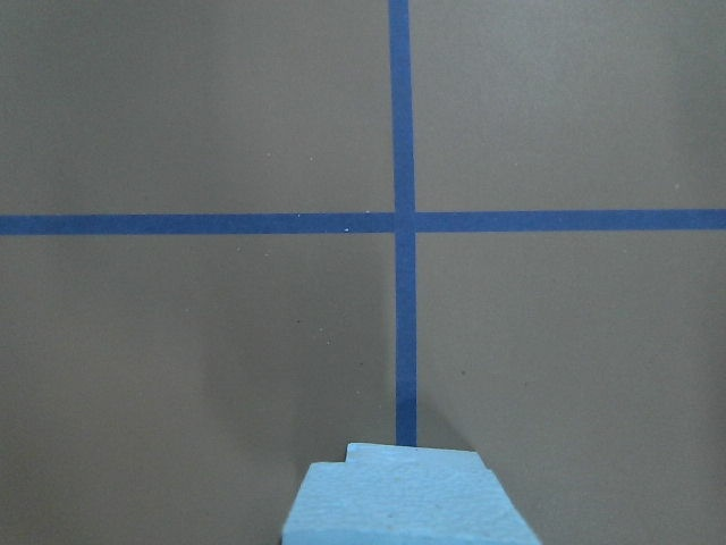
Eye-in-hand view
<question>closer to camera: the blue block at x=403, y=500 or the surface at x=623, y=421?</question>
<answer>the blue block at x=403, y=500</answer>
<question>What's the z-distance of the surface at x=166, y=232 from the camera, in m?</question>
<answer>0.247 m</answer>
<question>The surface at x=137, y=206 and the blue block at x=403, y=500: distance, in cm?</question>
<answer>17.8 cm</answer>
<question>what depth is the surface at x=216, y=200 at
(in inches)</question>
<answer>9.7 in</answer>
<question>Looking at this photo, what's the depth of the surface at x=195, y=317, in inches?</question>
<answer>9.7 in</answer>
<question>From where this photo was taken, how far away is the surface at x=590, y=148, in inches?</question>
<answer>9.8 in</answer>
